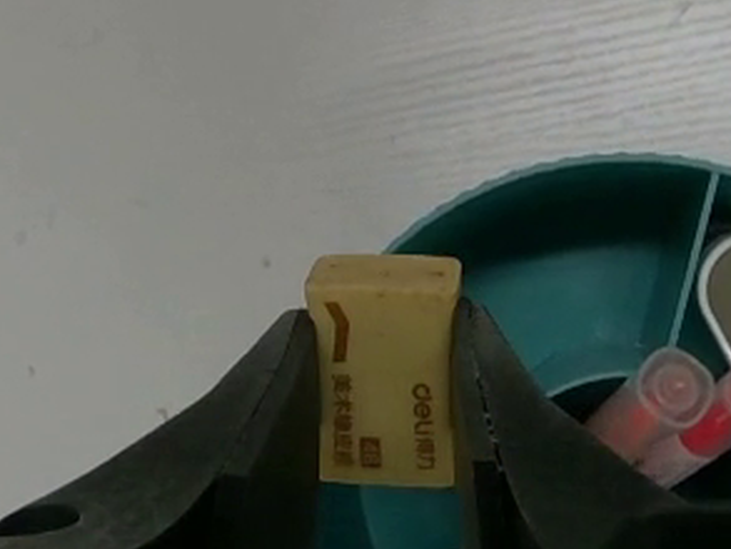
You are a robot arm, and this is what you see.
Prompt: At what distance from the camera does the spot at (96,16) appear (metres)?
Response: 0.329 metres

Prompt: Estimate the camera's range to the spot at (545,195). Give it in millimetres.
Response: 232 millimetres

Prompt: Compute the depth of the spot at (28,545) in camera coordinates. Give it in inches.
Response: 2.6 inches

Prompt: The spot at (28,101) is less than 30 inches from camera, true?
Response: yep

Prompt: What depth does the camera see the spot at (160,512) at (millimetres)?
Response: 78 millimetres

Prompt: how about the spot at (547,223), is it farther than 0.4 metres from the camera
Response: nope

